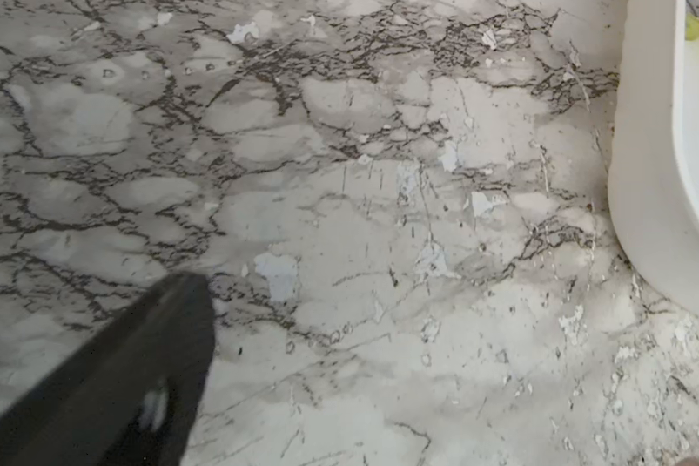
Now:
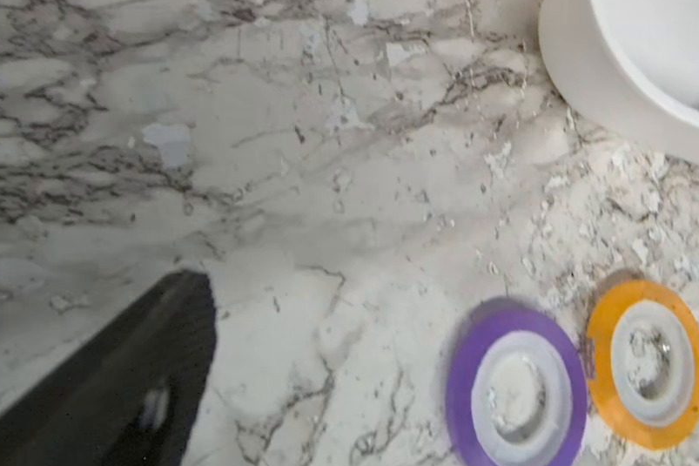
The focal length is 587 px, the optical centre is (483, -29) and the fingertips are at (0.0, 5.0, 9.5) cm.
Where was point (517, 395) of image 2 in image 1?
out of view
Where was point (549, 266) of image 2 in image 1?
[621, 447]
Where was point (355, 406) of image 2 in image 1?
out of view
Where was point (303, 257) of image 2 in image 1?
[392, 412]
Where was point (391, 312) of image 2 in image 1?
out of view
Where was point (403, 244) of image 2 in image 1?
[484, 407]
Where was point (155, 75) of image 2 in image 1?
[270, 204]
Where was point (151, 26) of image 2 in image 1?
[270, 155]
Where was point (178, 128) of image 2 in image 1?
[286, 260]
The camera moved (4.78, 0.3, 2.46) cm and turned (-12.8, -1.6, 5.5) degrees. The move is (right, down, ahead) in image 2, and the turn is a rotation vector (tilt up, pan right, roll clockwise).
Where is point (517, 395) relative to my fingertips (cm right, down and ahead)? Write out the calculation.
Match in image 1: out of view, so can't triangulate
Depth by eye ≈ 21.3 cm
Right of the camera ≈ 1.2 cm
Down from the camera ≈ 14.4 cm
From the fingertips = (right, down, depth) - fingertips = (1.2, 14.4, 21.3) - (0.0, 5.0, 9.5) = (1.2, 9.4, 11.8) cm
Between the fingers? no
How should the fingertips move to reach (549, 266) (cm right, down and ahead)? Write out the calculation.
Match in image 1: (621, 447)
Lens distortion: small
Without the rotation = (621, 447) rotated by (12.8, 1.6, -5.5) degrees = (653, 250)
Disparity in x = 653 - 549 = 104 px
Pixels from centre = 653 - 483 = 170 px
Depth = (focal length · move right - pixels from centre · move ahead) / disparity = (587 · 4.78 - 170 · 2.46) / 104 = (2805.86 - 418.2) / 104 = 2387.66 / 104 = 23.0 cm
Right of the camera ≈ 2.6 cm
Down from the camera ≈ 10.8 cm
From the fingertips = (right, down, depth) - fingertips = (2.6, 10.8, 23.0) - (0.0, 5.0, 9.5) = (2.6, 5.8, 13.5) cm
Between the fingers? no
